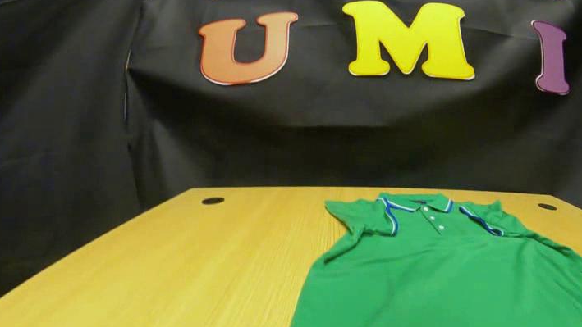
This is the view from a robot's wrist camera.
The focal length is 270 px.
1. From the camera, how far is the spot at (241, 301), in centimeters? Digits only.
22.6
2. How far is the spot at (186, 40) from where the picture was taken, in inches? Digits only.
27.7
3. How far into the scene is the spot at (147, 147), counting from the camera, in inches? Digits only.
29.1
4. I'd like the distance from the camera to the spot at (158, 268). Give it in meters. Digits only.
0.282
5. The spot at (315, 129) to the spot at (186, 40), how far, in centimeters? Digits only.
52.5
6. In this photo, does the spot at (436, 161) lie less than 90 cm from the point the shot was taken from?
Yes
